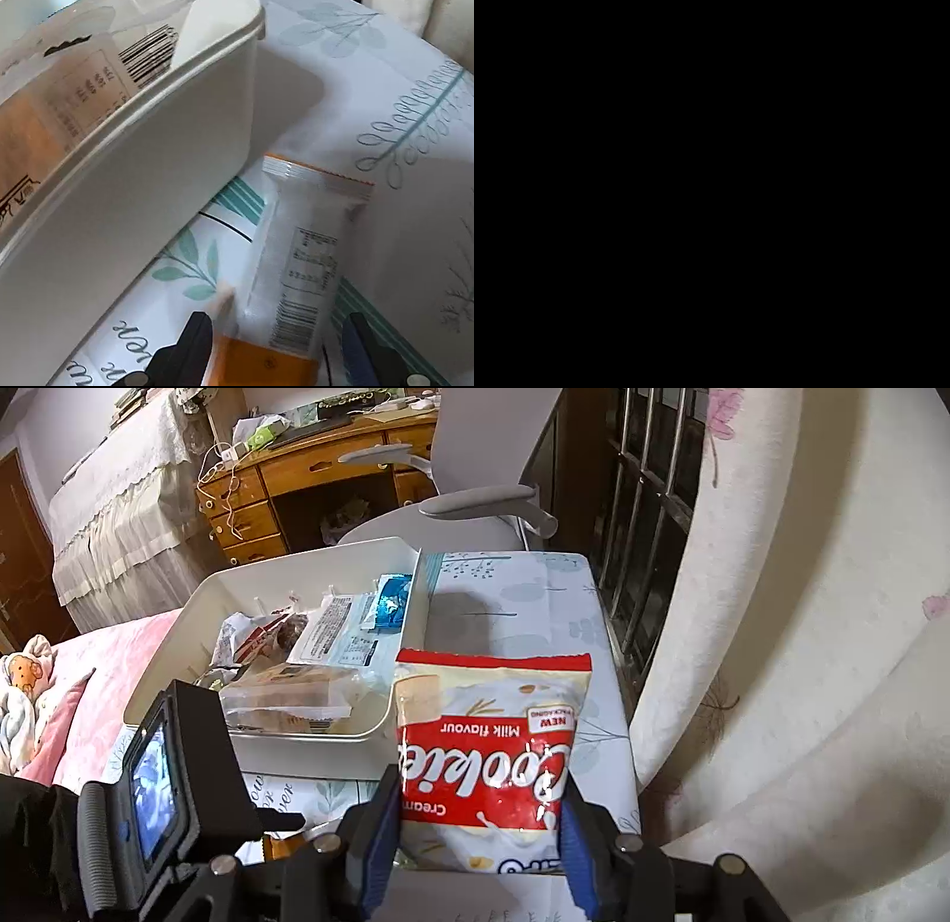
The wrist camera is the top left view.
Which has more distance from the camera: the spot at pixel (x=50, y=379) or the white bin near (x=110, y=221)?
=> The spot at pixel (x=50, y=379)
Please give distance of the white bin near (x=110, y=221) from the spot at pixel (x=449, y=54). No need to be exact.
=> 34 cm
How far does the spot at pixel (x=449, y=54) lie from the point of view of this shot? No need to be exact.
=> 25 cm
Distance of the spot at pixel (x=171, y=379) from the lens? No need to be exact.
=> 7 cm
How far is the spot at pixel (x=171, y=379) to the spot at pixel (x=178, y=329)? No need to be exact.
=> 6 cm
